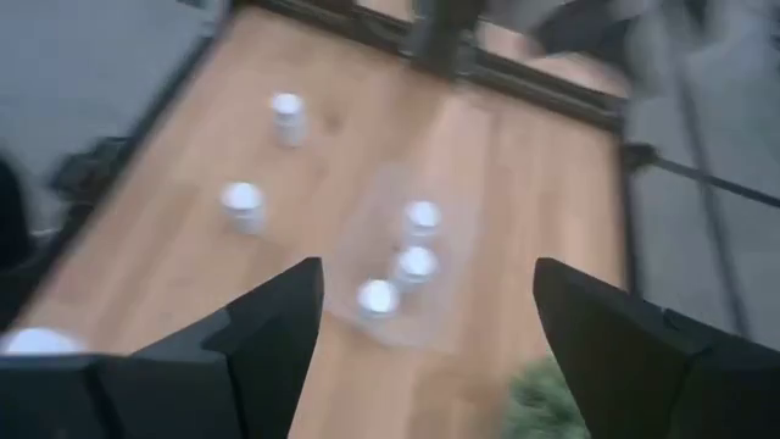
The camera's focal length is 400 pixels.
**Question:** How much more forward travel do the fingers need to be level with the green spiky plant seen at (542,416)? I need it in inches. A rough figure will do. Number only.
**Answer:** 7

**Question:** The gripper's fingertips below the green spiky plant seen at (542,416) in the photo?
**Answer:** no

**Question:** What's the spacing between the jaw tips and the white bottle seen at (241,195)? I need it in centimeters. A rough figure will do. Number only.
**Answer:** 39

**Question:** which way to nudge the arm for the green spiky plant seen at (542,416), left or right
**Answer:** right

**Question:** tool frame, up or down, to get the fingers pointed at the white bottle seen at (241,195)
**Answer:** down

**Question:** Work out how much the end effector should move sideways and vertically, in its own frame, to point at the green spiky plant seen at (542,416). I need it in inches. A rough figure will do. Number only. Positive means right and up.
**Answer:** [5, -10]

